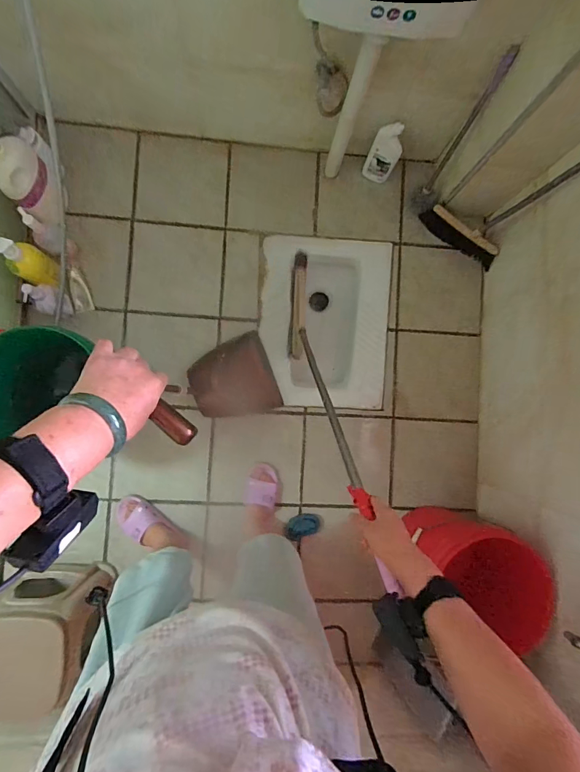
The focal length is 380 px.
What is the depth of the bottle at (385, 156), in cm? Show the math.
Endpoints: (399, 122), (373, 182)
Actual size ≈ 20.9 cm
Apparent size = √((399 - 373)² + (182 - 122)²) = 65 px
Distance from the camera = focal length · actual size / apparent size = 380 · 20.9 / 65 = 122.2 cm
